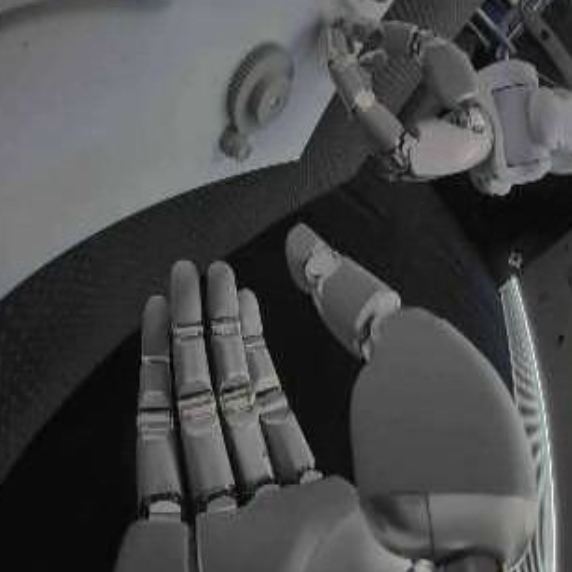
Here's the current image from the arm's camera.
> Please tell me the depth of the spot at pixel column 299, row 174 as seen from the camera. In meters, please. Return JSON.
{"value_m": 0.400}
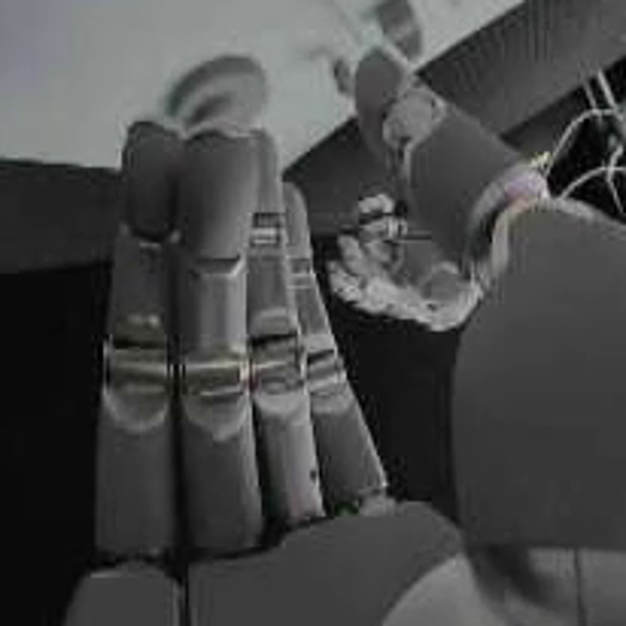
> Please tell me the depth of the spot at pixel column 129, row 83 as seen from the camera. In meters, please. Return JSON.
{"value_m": 0.190}
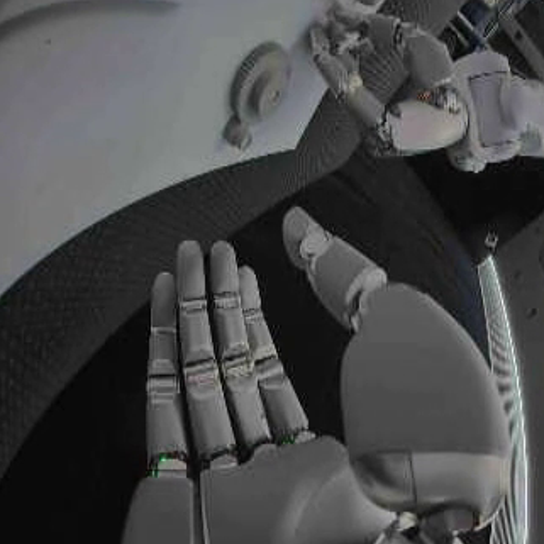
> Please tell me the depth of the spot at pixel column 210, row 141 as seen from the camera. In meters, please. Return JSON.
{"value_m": 0.192}
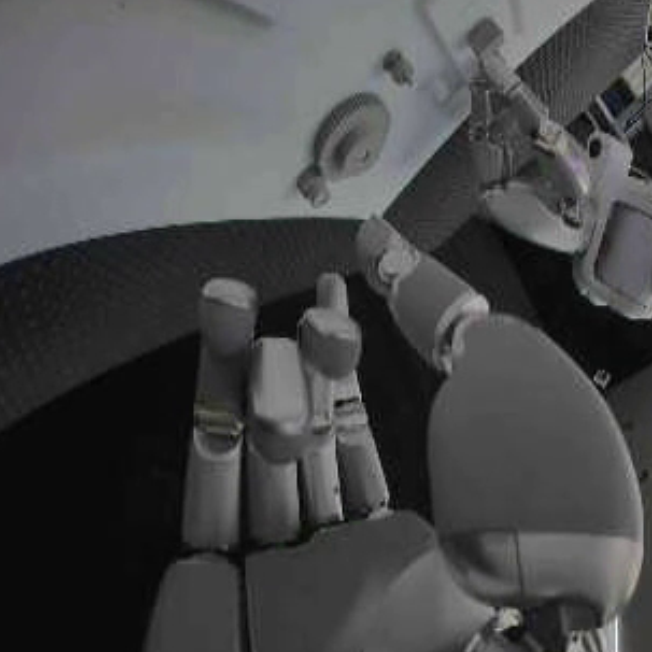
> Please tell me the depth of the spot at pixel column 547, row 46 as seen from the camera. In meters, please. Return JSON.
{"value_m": 0.194}
